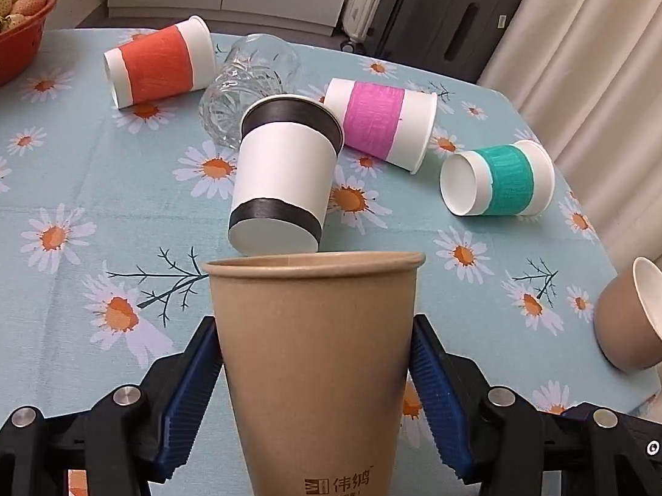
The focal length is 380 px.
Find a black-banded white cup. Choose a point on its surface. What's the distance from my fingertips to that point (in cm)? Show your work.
Where the fingertips would meet: at (316, 328), depth ≈ 13.1 cm
Black-banded white cup: at (282, 176), depth ≈ 20.8 cm
Ahead = object depth − fingertip depth = 20.8 − 13.1 = 7.7 cm
Right of the fingertips ≈ -1.9 cm
Down from the fingertips ≈ -6.5 cm
Straight-line distance = √(ahead² + right² + down²) = √(7.7² + (-1.9)² + (-6.5)²) = 10.3 cm
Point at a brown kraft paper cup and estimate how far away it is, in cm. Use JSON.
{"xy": [316, 371], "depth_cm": 8.7}
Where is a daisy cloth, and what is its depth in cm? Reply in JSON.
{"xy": [11, 200], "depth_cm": 20.8}
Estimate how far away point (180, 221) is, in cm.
24.0
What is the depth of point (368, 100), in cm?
29.1
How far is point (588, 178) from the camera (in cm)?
81.0
